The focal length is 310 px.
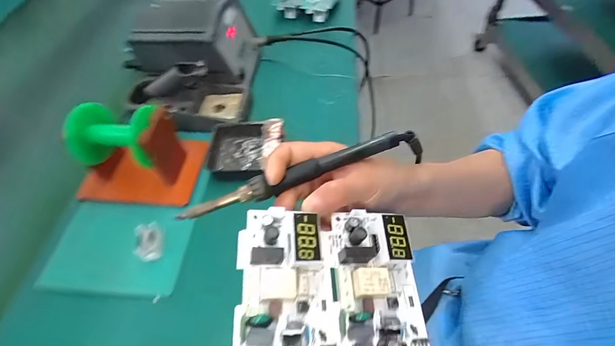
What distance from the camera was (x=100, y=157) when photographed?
0.347 m

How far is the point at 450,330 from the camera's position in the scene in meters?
0.383

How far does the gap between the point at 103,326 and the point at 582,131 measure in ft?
1.597

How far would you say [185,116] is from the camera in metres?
0.414

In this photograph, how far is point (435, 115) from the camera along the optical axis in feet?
5.010

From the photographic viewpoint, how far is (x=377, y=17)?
5.986 ft

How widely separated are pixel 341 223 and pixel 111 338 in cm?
24.7

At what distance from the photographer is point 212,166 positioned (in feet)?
1.280

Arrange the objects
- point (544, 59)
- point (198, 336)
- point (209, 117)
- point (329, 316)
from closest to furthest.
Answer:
point (329, 316) < point (198, 336) < point (209, 117) < point (544, 59)

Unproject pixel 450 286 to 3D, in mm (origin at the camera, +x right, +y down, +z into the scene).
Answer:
(184, 146, 397)

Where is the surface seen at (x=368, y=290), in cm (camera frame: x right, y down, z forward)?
(3.7, 7.3, 19.1)

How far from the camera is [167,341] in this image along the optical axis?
0.298m

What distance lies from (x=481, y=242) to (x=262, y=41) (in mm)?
464

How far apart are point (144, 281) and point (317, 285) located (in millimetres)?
217

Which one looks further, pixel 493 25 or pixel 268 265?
pixel 493 25

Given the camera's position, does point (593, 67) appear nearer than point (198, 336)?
No

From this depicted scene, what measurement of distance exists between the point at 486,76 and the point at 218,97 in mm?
1519

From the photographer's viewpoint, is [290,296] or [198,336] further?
[198,336]

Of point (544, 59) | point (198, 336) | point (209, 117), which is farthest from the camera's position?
point (544, 59)

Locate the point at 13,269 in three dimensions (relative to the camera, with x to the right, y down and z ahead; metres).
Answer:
(-0.375, 0.124, 0.394)

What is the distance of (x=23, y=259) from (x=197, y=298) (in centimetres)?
26.9

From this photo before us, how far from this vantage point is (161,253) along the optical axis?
1.081 feet

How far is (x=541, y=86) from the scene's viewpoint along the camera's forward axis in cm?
156.2
